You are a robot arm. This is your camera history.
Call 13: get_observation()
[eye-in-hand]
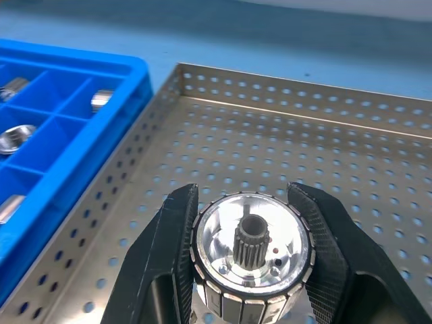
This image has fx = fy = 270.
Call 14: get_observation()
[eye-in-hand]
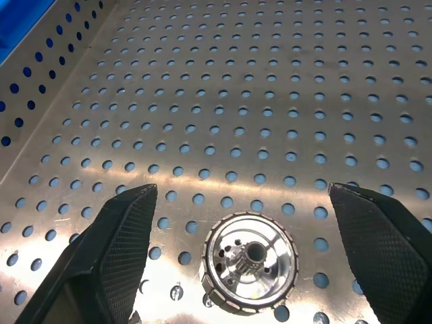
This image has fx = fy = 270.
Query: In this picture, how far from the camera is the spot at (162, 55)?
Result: 28.6 cm.
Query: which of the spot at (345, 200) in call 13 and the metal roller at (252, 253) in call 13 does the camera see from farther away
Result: The spot at (345, 200) in call 13.
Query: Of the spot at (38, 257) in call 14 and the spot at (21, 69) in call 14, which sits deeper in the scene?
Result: The spot at (21, 69) in call 14.
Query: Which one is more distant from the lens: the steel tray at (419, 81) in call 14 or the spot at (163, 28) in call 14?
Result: The spot at (163, 28) in call 14.
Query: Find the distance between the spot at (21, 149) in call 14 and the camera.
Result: 23.6 cm.
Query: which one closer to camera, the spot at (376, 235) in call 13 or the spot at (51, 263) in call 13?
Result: The spot at (51, 263) in call 13.
